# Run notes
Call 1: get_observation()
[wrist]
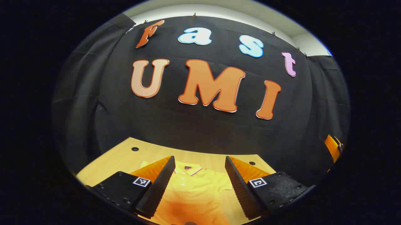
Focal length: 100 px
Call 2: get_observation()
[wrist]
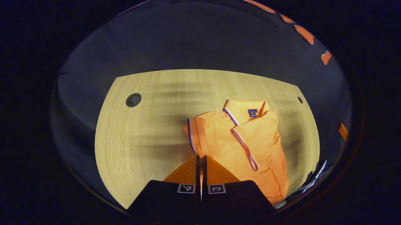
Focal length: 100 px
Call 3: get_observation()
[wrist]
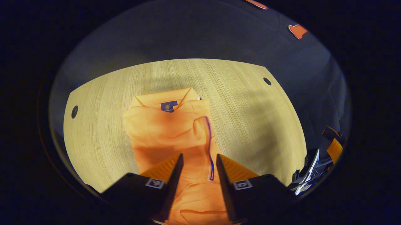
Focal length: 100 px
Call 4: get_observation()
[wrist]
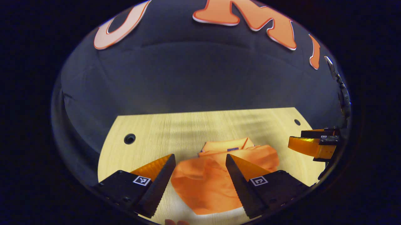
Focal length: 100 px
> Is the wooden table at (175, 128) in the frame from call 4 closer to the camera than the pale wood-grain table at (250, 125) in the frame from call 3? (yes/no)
No
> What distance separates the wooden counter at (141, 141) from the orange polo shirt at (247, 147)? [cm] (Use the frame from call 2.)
27.0
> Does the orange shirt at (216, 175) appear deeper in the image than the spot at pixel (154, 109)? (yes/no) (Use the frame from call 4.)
No
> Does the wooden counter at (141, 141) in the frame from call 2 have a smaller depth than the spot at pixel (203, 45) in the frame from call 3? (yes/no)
Yes
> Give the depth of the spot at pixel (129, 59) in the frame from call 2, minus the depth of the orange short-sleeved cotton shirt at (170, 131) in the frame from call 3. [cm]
3.4
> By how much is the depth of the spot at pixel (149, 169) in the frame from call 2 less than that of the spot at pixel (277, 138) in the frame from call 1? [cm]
45.1
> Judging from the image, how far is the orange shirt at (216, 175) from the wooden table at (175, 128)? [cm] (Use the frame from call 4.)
25.7
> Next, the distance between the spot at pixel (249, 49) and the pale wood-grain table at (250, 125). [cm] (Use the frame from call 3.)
36.1
